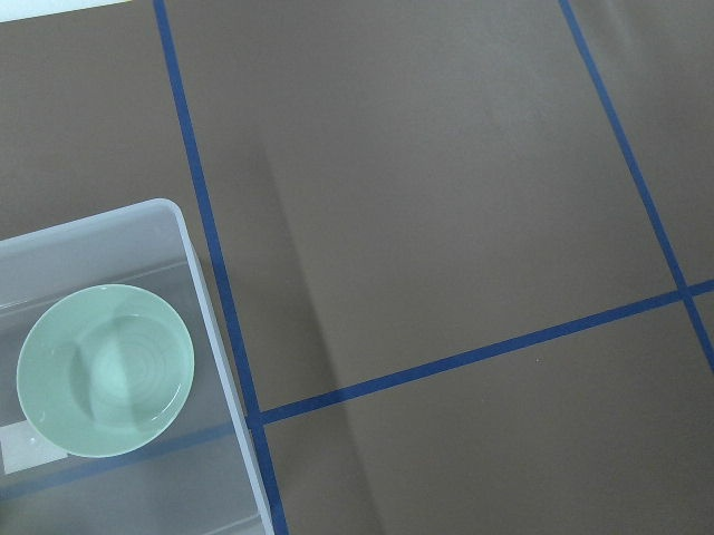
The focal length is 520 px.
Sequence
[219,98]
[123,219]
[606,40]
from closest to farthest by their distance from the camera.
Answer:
1. [123,219]
2. [219,98]
3. [606,40]

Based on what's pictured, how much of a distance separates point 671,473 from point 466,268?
0.241m

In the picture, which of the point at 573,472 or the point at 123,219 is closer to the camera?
the point at 123,219

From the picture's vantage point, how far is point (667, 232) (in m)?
0.485

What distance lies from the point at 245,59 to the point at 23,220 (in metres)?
0.236

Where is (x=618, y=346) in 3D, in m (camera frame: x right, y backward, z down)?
(0.229, -0.454, 0.066)

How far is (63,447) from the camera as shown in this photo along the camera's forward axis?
13.80 inches

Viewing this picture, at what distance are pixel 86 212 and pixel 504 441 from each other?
15.51 inches

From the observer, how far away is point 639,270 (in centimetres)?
47.3

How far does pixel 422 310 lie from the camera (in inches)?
17.42

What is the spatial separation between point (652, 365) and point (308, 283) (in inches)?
12.13

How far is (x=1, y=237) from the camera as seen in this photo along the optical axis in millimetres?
419

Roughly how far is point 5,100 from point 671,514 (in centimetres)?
66.2

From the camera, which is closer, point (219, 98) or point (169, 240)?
point (169, 240)

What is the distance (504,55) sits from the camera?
51.0 centimetres

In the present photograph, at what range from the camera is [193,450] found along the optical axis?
39.7 cm

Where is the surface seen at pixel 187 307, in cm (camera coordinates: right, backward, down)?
(-13.8, -42.2, 3.0)

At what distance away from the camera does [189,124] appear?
1.503ft

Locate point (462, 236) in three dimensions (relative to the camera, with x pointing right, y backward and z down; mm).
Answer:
(93, -462, -30)

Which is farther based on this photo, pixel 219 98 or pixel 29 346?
pixel 219 98

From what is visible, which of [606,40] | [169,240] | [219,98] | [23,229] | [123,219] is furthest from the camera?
[606,40]

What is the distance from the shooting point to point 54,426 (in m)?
0.364

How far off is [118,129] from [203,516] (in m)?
0.326
